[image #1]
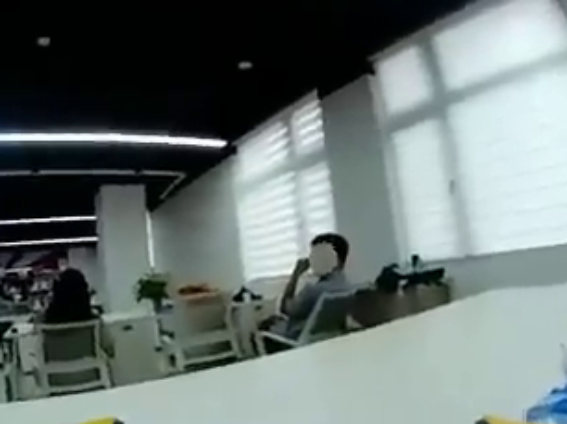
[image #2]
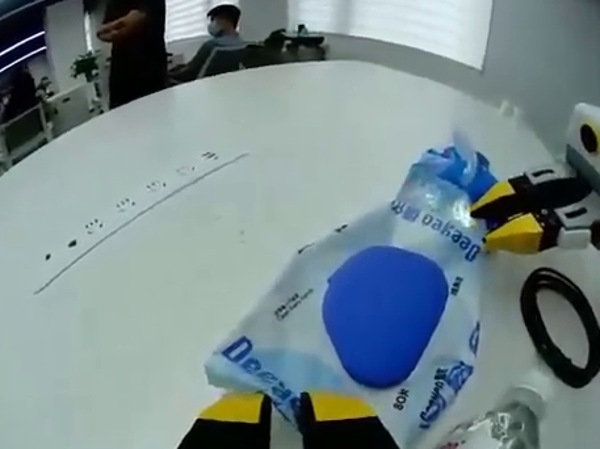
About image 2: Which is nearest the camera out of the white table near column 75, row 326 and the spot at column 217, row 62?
The white table near column 75, row 326 is nearer.
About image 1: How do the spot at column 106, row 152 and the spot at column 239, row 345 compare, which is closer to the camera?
It's the spot at column 239, row 345.
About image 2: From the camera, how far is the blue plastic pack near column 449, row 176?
The depth is 0.23 metres.
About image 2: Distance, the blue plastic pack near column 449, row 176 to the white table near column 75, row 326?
I get 0.35 metres.
